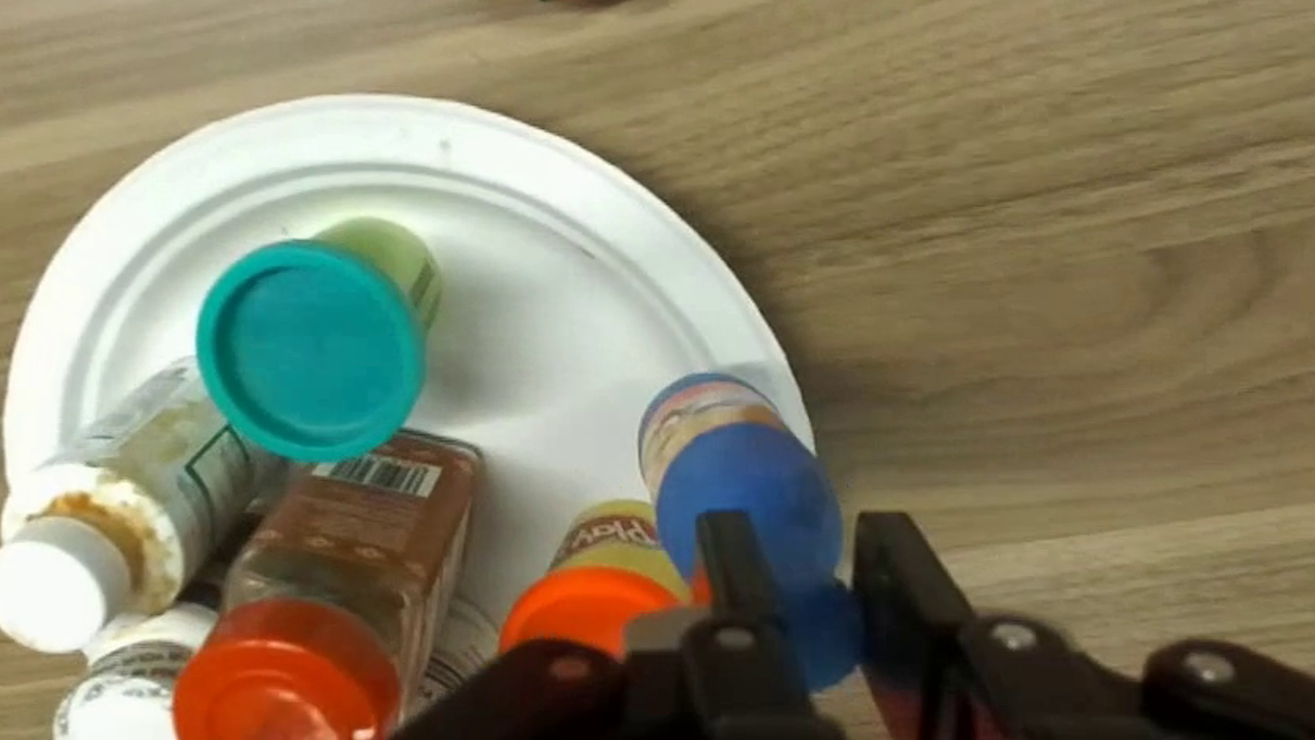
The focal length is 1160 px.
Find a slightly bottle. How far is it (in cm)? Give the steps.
Location: (122, 513)
Endpoints: (61, 453), (179, 590)
Size in pixels = sqrt((179 - 61)^2 + (590 - 453)^2) = 181 px
Physical size: about 3.9 cm
Depth = focal length * physical size / size in pixels = 1160 * 3.9 / 181 = 25.0 cm
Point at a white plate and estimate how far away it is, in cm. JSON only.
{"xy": [598, 303], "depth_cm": 30.1}
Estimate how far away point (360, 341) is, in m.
0.260
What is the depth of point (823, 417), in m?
0.310
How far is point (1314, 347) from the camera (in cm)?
28.9
